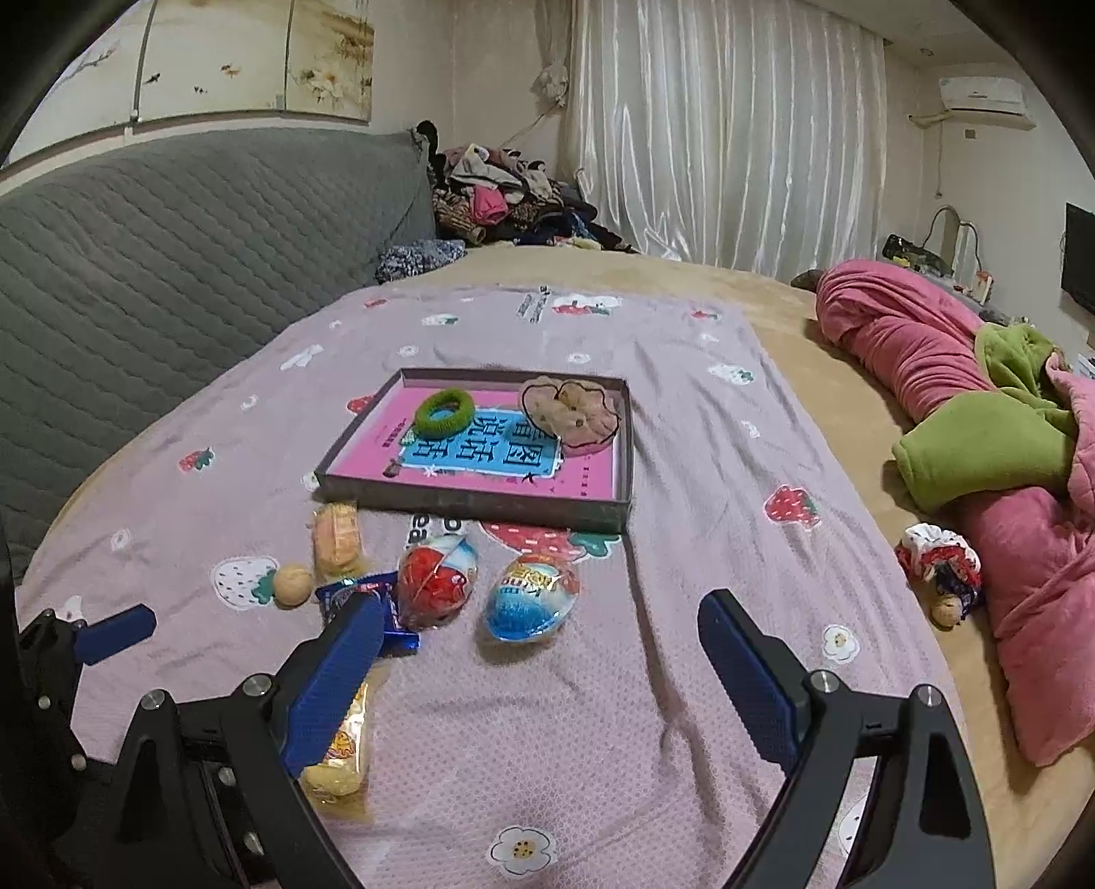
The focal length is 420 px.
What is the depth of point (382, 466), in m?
0.424
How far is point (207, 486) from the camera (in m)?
0.376
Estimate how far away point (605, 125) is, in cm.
180.2
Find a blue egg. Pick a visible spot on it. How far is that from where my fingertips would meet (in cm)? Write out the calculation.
Where the fingertips would meet: at (548, 593), depth ≈ 12.9 cm
Blue egg: at (531, 599), depth ≈ 24.2 cm
Ahead = object depth - fingertip depth = 24.2 - 12.9 = 11.3 cm
Right of the fingertips ≈ -0.9 cm
Down from the fingertips ≈ 3.6 cm
Total distance = sqrt(ahead^2 + right^2 + down^2) = sqrt(11.3^2 + (-0.9)^2 + 3.6^2) = 11.9 cm
